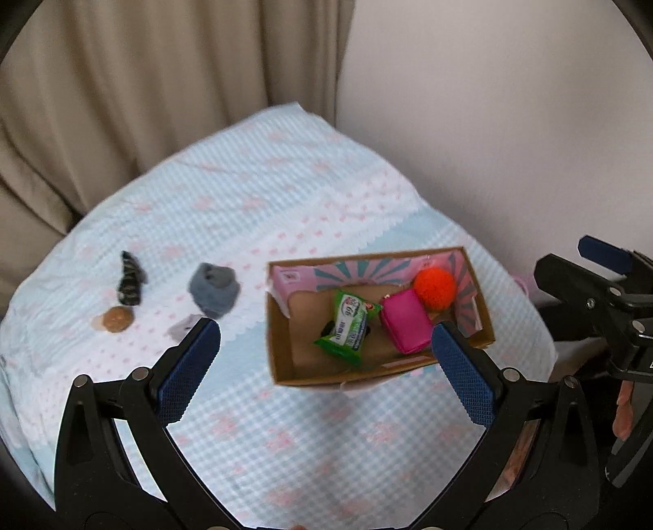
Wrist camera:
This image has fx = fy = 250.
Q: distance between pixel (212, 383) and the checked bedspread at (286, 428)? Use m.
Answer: 0.151 m
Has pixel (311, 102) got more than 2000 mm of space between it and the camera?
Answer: No
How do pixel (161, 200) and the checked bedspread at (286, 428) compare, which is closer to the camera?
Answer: The checked bedspread at (286, 428)
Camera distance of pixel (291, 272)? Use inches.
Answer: 15.1 in
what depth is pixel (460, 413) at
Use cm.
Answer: 33.8 cm
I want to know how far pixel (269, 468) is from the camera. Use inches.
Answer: 11.5 in
